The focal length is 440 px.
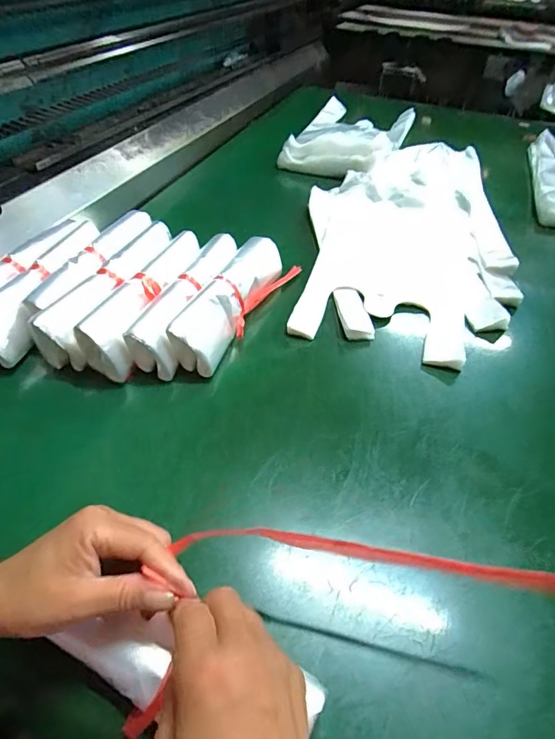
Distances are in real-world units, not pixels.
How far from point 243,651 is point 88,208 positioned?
1.948 feet

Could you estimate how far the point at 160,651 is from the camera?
0.271m

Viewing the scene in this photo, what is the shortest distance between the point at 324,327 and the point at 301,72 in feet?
3.089

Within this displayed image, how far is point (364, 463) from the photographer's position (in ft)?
1.330

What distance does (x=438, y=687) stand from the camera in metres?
0.292

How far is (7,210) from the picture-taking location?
532 mm

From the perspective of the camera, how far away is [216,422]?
1.432ft

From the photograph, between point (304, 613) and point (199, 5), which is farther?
point (199, 5)

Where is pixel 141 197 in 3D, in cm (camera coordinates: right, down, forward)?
(-21.3, -27.1, 69.6)

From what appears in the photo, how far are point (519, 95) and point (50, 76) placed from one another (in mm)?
1179

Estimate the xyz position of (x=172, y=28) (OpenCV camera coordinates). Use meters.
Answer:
(-0.160, -0.519, 0.674)

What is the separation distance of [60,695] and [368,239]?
1.906 ft

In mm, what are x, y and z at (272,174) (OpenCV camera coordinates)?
(-10, -359, 816)

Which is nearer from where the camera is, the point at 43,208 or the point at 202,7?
the point at 43,208

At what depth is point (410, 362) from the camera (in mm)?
497

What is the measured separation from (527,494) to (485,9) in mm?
1795

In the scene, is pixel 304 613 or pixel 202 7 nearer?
pixel 304 613

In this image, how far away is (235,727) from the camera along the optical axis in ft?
0.646

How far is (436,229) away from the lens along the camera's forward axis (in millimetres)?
625

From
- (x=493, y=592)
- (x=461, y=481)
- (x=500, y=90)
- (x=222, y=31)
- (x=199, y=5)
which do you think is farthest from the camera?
(x=500, y=90)

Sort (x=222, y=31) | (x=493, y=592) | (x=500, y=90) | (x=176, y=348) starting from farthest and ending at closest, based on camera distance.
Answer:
1. (x=500, y=90)
2. (x=222, y=31)
3. (x=176, y=348)
4. (x=493, y=592)

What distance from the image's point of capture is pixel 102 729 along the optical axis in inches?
11.00

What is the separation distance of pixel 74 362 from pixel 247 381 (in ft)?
0.594
